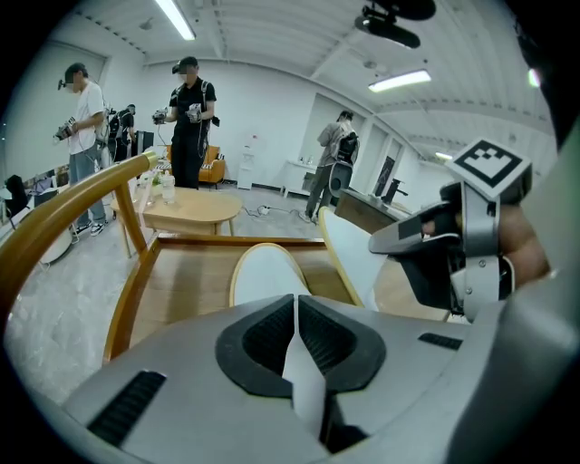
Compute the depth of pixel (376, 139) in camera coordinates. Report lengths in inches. Maybe 126.2 inches.
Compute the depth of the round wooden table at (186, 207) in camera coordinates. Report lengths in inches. Maybe 27.9 inches.
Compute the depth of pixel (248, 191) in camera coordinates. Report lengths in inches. Maybe 104.0 inches.
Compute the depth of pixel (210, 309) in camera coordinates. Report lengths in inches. Maybe 5.4 inches.
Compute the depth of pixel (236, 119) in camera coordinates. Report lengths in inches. Maybe 86.9 inches.
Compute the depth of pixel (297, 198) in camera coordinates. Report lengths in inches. Maybe 119.2 inches.
